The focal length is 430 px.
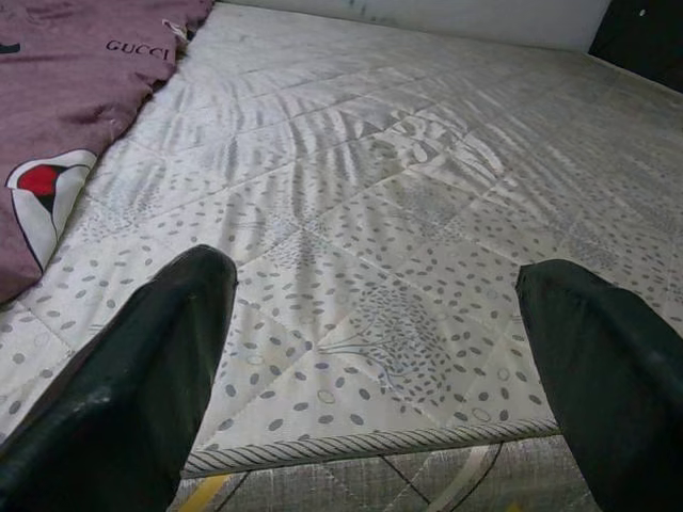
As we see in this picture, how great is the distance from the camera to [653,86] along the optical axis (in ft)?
4.088

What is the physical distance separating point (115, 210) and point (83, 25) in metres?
0.560

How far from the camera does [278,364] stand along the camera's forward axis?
275mm

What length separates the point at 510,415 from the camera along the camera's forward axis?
272 mm

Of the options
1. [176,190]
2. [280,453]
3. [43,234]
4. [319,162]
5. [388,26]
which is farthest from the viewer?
[388,26]

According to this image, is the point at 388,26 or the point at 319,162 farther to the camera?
the point at 388,26

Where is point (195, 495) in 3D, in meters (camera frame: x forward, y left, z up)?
(0.215, 0.073, -0.120)

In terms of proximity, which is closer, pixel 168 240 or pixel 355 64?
pixel 168 240

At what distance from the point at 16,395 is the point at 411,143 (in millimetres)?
513

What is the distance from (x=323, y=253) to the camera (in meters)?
0.375

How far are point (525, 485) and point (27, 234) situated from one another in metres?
0.371

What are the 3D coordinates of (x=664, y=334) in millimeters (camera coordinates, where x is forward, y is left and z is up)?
(67, -49, -12)

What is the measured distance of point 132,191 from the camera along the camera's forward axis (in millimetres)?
407

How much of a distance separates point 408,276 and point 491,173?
268 mm

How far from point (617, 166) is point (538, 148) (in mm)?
120

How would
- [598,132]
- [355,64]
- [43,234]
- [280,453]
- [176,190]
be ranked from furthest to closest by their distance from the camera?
[355,64] > [598,132] > [176,190] > [43,234] > [280,453]

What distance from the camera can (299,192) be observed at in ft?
1.482

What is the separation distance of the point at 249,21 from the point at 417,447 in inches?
43.99

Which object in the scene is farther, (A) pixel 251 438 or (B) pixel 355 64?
(B) pixel 355 64

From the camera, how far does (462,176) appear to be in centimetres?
54.3

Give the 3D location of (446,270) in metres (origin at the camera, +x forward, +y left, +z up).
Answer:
(0.382, -0.091, -0.015)

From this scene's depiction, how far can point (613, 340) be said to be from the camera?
0.069 m

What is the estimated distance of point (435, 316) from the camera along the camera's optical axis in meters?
0.333
